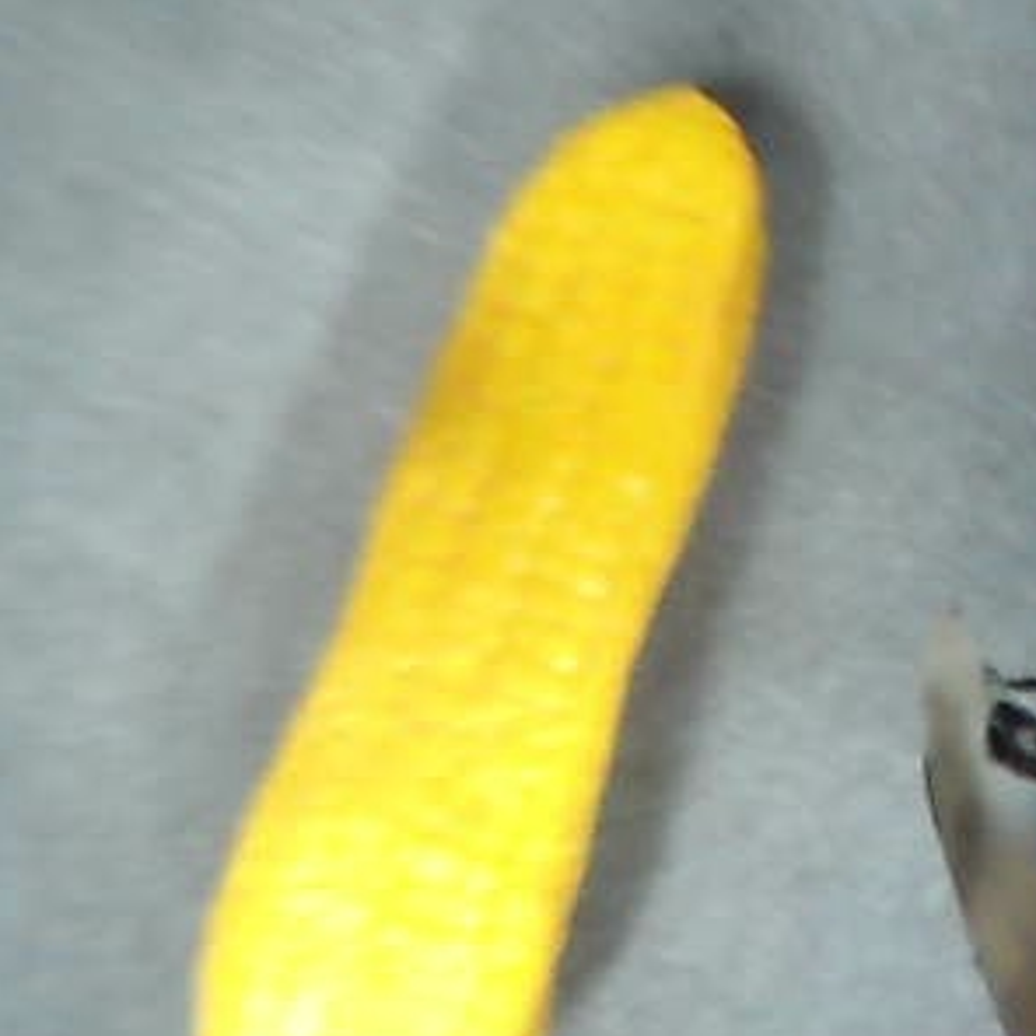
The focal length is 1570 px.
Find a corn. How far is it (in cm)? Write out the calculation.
Position in the image: (390, 918)
Endpoints: (352, 597), (627, 679)
Size in the image = sqrt((627 - 352)^2 + (679 - 597)^2) = 287 px
Physical size: about 3.3 cm
Distance = focal length * physical size / size in the image = 1570 * 3.3 / 287 = 18.1 cm
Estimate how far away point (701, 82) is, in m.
0.207
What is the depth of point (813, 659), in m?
0.205
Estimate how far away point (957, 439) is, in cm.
20.3
